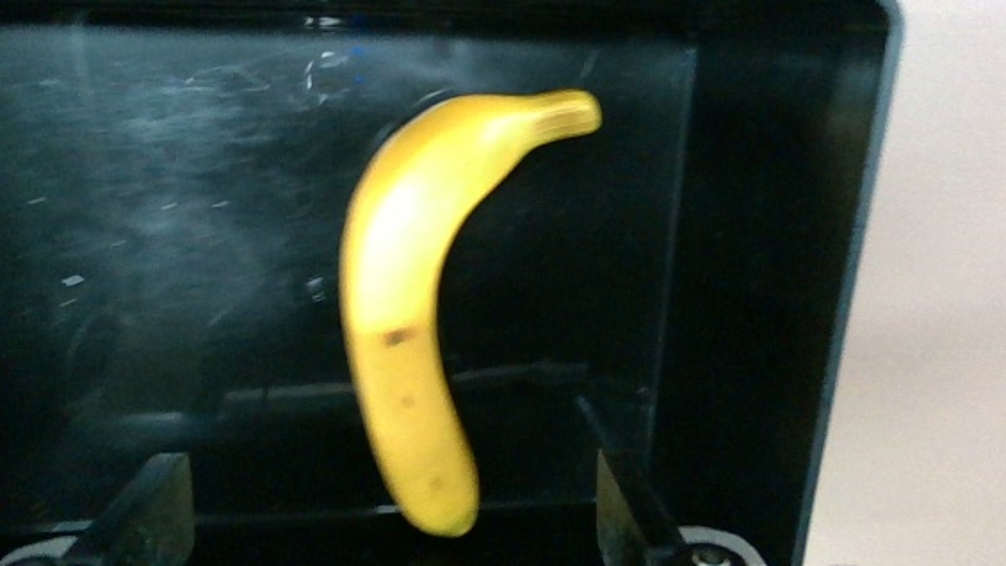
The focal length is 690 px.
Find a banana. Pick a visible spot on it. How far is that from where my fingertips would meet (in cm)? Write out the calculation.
Where the fingertips would meet: pixel (398, 466), depth ≈ 16.4 cm
Banana: pixel (429, 175), depth ≈ 24.3 cm
Forward = object depth - fingertip depth = 24.3 - 16.4 = 7.9 cm
Right of the fingertips ≈ 0.6 cm
Down from the fingertips ≈ -7.3 cm
Total distance = √(forward² + right² + down²) = √(7.9² + 0.6² + (-7.3)²) = 10.8 cm
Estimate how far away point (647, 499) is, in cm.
12.5
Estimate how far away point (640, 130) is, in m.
0.282
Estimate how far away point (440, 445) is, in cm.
27.0
